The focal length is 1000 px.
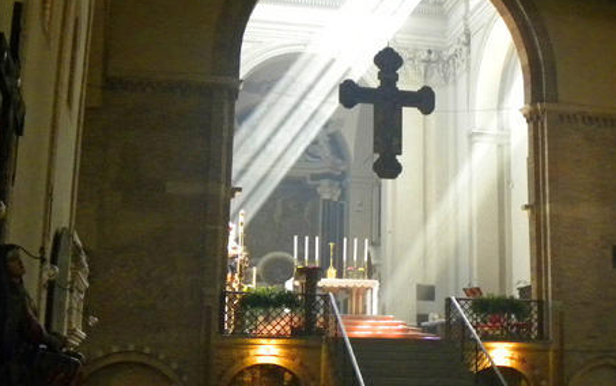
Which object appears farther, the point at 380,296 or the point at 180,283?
the point at 380,296

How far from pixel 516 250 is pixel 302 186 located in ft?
33.7

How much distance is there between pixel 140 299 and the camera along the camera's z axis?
18.1 m

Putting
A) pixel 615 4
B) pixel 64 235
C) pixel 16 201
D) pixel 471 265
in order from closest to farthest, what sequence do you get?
pixel 16 201, pixel 64 235, pixel 615 4, pixel 471 265

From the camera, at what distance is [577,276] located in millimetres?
19676

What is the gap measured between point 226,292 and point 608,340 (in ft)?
25.0

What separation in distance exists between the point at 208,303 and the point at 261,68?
52.7ft

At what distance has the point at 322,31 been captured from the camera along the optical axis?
30.7 meters

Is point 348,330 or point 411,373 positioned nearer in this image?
point 411,373

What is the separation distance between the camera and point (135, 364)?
18.0 meters

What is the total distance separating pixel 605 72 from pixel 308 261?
45.3 feet

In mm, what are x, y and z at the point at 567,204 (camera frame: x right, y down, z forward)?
(5260, 235, 19911)

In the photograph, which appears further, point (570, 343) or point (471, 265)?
point (471, 265)

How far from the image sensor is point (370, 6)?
98.5 ft

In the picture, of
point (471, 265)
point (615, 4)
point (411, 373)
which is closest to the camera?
point (411, 373)

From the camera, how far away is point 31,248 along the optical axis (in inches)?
390

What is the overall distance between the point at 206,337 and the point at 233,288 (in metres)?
1.92

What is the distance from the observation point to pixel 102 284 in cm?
1807

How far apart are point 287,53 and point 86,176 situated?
1321cm

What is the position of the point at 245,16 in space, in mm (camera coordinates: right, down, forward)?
(-1206, -3426, 19547)

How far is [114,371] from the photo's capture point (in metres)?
18.0

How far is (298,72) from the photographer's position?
3203 cm

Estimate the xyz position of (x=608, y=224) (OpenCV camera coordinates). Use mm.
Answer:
(6165, 658, 20111)
